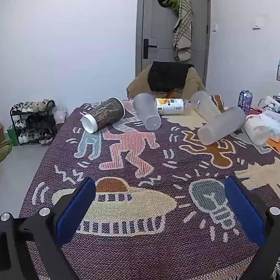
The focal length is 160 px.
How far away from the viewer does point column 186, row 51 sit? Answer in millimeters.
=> About 1555 millimeters.
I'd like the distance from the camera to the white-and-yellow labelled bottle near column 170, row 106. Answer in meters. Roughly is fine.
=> 0.60 meters.
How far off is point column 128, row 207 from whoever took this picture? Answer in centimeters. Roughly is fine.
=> Estimated at 27 centimeters.
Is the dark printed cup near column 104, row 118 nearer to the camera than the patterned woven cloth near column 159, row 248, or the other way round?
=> The patterned woven cloth sits closer.
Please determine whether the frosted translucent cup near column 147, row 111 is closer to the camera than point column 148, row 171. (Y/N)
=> N
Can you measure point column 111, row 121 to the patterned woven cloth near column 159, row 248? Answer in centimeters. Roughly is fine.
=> roughly 42 centimeters
